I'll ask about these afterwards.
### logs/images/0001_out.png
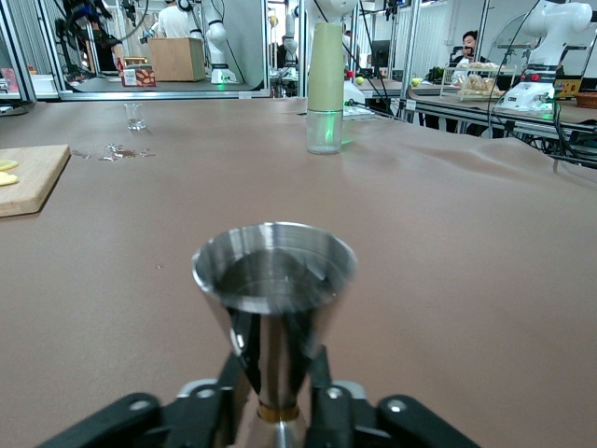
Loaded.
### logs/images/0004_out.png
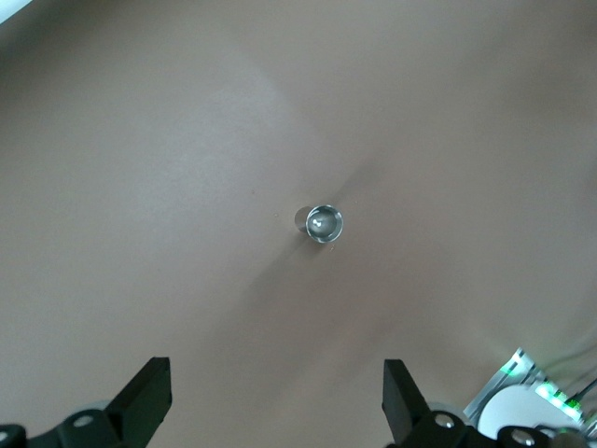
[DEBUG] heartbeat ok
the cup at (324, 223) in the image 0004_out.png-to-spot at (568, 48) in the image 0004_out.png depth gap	4 in
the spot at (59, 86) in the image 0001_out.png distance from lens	81 in
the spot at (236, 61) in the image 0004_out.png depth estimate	21 in
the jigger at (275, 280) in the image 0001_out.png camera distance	5 in
